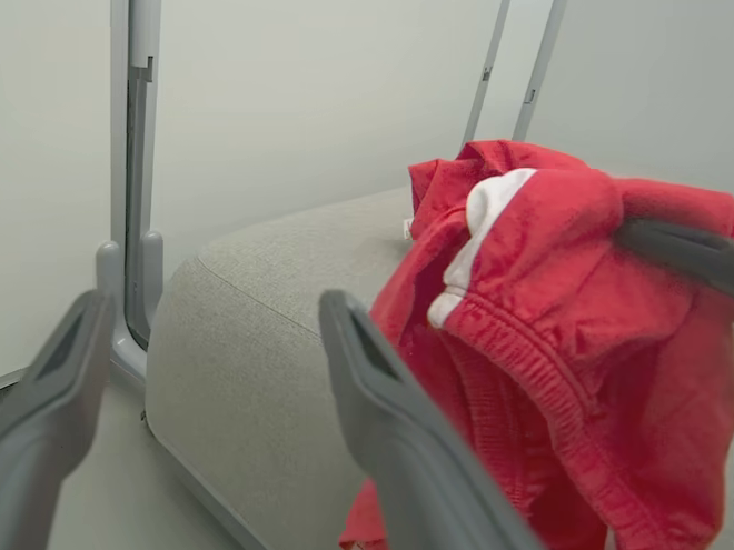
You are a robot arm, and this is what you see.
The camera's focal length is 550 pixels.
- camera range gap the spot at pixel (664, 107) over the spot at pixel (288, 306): 0.848 metres
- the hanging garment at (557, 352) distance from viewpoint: 0.190 metres
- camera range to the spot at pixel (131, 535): 0.589 metres
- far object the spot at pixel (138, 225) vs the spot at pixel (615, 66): the spot at pixel (615, 66)
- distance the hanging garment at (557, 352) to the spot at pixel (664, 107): 1.320 metres
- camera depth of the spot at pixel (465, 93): 1.460 metres
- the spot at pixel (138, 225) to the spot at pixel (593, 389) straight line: 0.705 metres
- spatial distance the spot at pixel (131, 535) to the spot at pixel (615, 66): 1.365 metres
